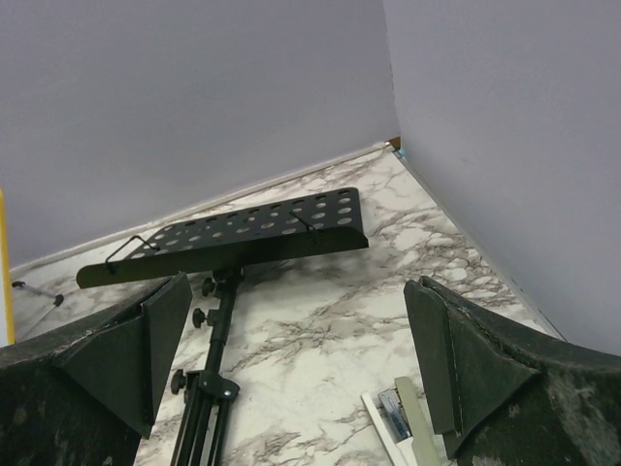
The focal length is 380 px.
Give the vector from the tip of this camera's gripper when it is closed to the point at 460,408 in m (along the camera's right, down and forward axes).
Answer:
(0.044, 0.026, -0.051)

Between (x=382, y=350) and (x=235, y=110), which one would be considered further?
(x=235, y=110)

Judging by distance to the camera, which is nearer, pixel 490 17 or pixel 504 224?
pixel 490 17

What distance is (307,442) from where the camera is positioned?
397 millimetres

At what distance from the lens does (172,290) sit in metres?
0.132

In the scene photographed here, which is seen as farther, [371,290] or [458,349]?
[371,290]

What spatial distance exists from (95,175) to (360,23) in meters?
0.566

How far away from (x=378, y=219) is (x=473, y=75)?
25.7 centimetres

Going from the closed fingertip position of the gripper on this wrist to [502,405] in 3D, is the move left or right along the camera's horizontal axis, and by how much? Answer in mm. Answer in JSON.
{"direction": "right", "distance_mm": 44}

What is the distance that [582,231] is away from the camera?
35.8 cm

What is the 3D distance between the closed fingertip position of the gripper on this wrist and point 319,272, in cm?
42.6

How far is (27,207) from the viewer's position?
0.730 m

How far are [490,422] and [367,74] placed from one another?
73.4cm

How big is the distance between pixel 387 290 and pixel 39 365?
476 millimetres

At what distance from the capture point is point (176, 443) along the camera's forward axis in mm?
390

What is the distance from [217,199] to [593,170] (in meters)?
0.652

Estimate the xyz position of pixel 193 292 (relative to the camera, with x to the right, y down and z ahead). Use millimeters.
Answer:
(-192, 91, 609)

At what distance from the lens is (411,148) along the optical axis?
0.769 m

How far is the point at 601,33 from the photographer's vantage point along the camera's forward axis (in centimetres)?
27.2

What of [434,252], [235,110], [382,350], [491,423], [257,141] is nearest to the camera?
[491,423]

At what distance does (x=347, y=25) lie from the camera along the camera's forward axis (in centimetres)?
66.4

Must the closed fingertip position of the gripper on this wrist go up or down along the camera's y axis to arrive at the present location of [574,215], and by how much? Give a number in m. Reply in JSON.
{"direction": "up", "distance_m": 0.039}

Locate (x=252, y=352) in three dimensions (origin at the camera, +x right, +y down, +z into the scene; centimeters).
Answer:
(-7.9, 15.3, 49.6)

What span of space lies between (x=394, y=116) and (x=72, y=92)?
59.5 cm

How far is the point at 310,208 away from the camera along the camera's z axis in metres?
0.654

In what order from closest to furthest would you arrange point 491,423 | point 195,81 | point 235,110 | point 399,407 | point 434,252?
point 491,423 → point 399,407 → point 434,252 → point 195,81 → point 235,110

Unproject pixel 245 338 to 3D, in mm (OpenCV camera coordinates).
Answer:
(-92, 139, 517)
